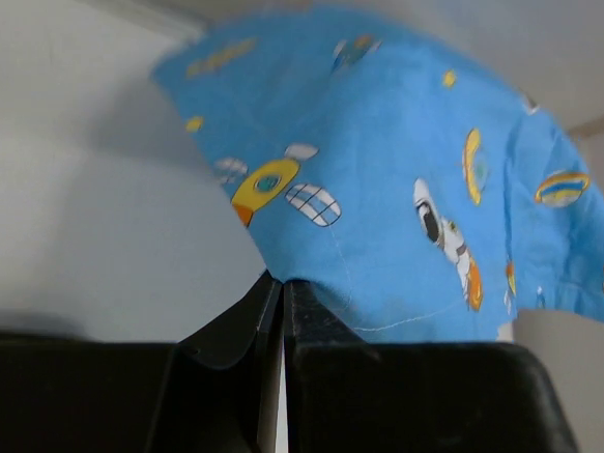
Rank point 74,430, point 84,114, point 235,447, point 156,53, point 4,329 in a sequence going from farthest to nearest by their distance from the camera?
1. point 156,53
2. point 84,114
3. point 4,329
4. point 235,447
5. point 74,430

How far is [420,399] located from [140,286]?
0.373 meters

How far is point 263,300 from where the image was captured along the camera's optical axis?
0.106 meters

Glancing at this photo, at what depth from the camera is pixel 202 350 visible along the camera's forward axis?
7.3cm

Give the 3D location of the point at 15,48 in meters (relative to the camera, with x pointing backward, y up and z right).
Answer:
(-0.336, 0.149, -0.241)

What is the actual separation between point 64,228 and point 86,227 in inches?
0.66

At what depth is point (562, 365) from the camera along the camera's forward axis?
2.531 feet

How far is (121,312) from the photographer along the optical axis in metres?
0.354

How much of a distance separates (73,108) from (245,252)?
21.3cm

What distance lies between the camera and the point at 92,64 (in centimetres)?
37.4

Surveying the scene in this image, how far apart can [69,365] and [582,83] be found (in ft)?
2.491

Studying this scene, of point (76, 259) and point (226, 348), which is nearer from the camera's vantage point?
point (226, 348)

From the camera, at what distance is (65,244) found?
33.5cm

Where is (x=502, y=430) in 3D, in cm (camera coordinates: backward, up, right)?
(-3.0, -1.5, 1.5)

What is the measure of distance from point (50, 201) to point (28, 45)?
0.137 meters

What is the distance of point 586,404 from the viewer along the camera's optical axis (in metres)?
0.734

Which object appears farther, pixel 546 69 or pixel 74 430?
pixel 546 69

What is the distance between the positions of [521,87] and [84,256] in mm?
633

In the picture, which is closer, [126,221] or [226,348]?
[226,348]

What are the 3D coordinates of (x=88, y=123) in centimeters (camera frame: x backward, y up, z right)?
(-36.2, 9.3, -19.3)

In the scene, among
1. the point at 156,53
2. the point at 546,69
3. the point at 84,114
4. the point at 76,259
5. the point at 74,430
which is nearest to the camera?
the point at 74,430

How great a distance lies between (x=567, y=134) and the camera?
79.1 centimetres

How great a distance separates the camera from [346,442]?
29 mm
